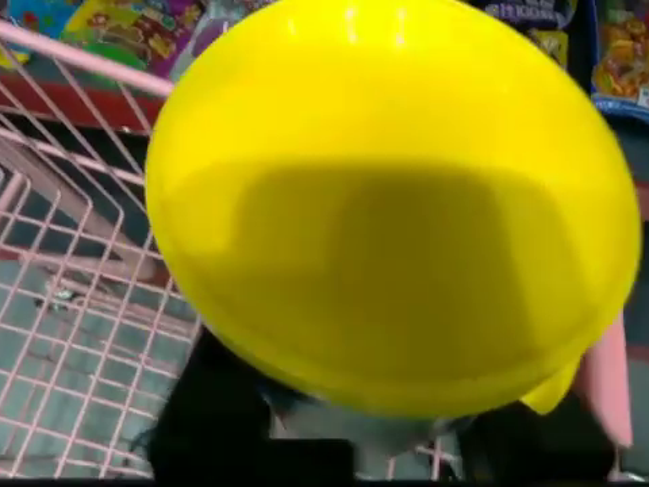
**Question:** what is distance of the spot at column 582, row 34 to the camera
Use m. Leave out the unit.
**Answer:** 0.478

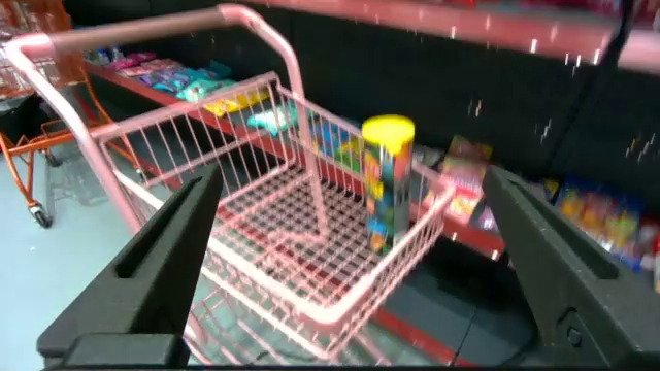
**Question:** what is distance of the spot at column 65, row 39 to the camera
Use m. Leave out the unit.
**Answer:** 0.486

